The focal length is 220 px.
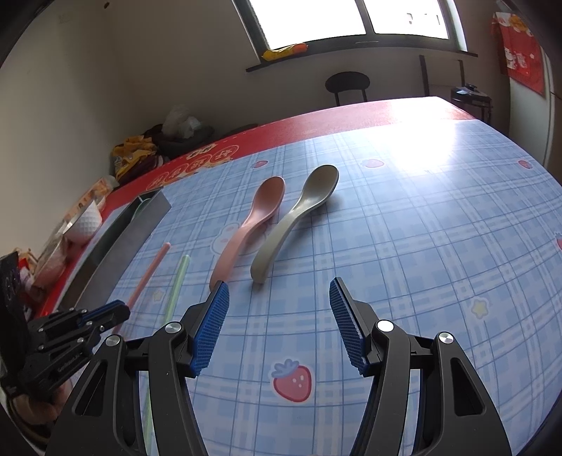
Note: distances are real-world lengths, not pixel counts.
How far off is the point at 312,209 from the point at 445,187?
15.1 centimetres

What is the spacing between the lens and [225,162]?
40.7 centimetres

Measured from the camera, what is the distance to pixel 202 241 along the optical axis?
9.62 inches

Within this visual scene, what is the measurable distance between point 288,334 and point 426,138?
0.335 m

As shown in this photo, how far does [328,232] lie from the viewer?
0.626 ft

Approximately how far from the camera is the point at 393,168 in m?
0.226

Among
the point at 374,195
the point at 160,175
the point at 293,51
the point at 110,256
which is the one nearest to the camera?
the point at 374,195

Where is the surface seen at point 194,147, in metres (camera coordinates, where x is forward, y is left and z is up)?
(1.032, 0.442, 0.455)

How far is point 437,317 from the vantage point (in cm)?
10.4

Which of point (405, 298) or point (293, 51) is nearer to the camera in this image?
point (405, 298)

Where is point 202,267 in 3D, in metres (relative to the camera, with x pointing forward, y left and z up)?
(0.211, 0.076, -0.034)

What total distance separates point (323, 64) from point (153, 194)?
112.7 cm

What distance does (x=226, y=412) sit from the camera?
103 mm

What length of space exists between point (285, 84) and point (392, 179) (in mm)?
1110

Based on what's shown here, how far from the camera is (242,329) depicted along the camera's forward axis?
0.149 meters

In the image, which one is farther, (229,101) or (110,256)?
(229,101)

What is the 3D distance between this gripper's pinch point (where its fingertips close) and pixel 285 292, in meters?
0.033

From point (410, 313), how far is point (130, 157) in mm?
1156

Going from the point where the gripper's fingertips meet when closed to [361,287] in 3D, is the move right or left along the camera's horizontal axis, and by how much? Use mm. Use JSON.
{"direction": "right", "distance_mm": 58}

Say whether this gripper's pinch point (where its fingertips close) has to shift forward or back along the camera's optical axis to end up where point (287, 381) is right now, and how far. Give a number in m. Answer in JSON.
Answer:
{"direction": "back", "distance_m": 0.018}

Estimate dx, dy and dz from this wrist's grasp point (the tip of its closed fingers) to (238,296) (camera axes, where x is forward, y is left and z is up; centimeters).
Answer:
(4.2, 3.3, -1.6)

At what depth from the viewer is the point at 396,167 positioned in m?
0.227

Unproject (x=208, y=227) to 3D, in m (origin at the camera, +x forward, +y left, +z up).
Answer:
(0.260, 0.085, 0.007)

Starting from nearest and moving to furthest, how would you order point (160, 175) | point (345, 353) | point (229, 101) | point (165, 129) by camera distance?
point (345, 353) → point (160, 175) → point (165, 129) → point (229, 101)

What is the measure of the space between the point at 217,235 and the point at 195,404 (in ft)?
0.584

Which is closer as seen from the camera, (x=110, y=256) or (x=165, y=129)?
(x=110, y=256)

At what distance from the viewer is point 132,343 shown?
0.067 m
